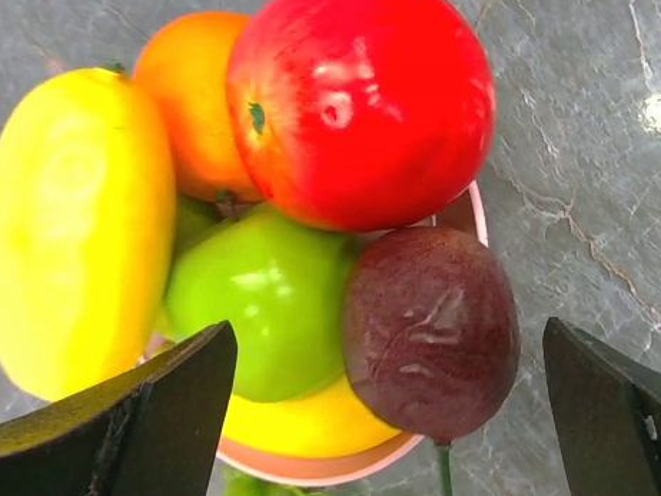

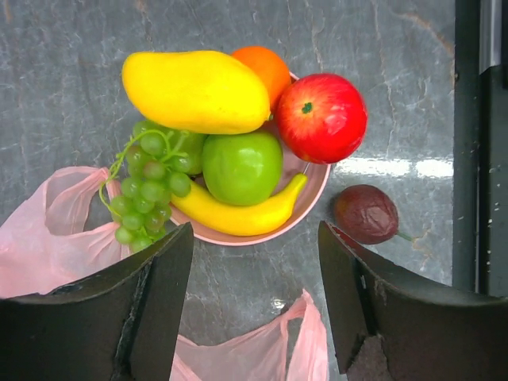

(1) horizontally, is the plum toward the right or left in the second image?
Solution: right
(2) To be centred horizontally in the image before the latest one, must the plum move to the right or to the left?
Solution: left
